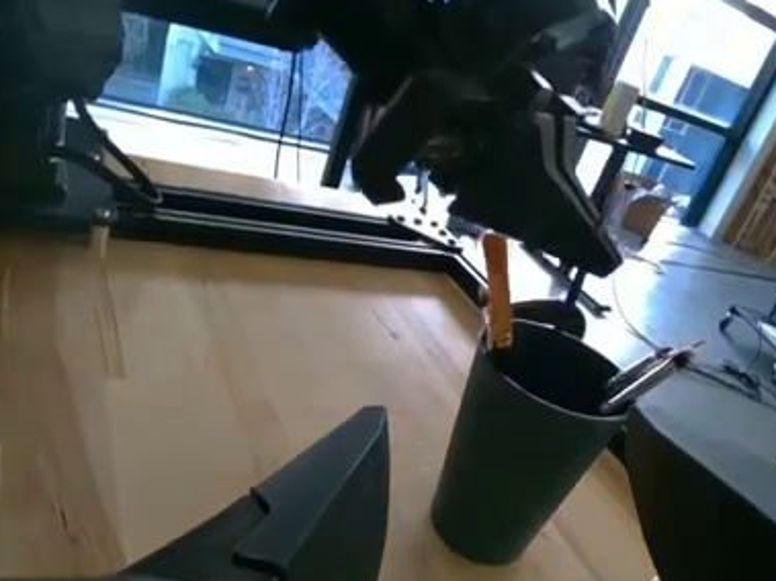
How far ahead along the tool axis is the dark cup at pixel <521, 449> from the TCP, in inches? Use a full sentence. Ignoring sideways offset, the dark cup at pixel <521, 449> is ahead of the fingertips along the gripper's pointing direction by 6.3 inches.
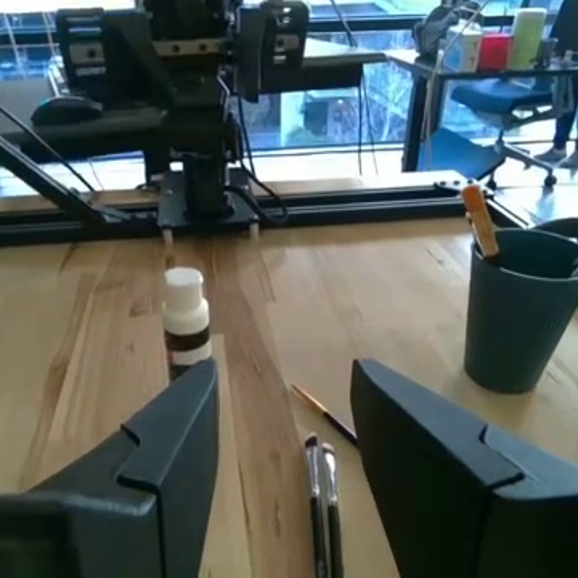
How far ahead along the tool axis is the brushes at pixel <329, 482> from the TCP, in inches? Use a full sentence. Ignoring sideways offset, the brushes at pixel <329, 482> is ahead of the fingertips along the gripper's pointing direction by 6.5 inches.
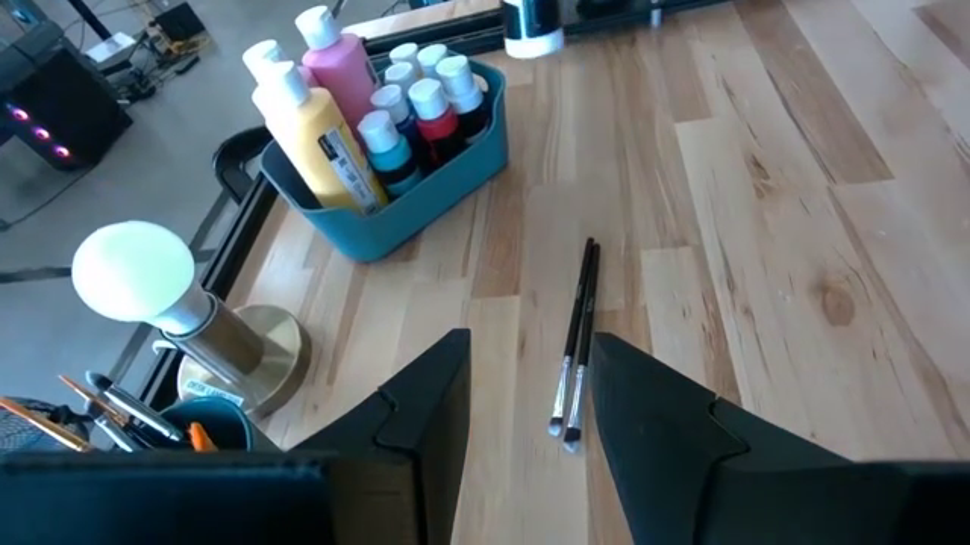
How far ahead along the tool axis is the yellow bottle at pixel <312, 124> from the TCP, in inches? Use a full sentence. Ignoring sideways offset, the yellow bottle at pixel <312, 124> is ahead of the fingertips along the gripper's pointing direction by 9.9 inches.
